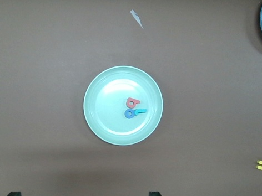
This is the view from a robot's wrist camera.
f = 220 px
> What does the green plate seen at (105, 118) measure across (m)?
0.199 m
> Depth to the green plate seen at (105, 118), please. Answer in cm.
55.4 cm
